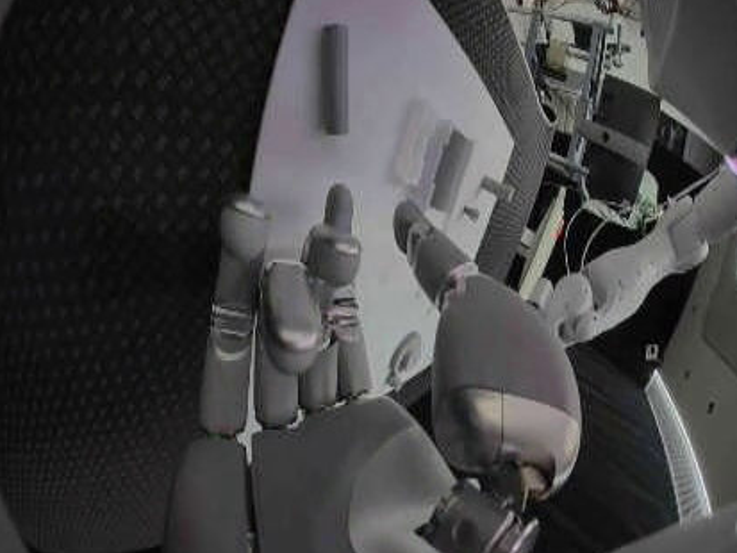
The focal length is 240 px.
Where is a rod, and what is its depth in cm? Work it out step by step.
Pixel: (334, 79)
Opposite edges: (333, 24), (333, 134)
Size in the image = 134 − 24 = 110 px
Physical size ≈ 5.1 cm
Distance = focal length × physical size / size in the image = 240 × 5.1 / 110 = 11.1 cm
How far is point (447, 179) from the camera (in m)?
0.21
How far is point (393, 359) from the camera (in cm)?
32.7
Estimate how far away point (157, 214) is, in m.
0.10
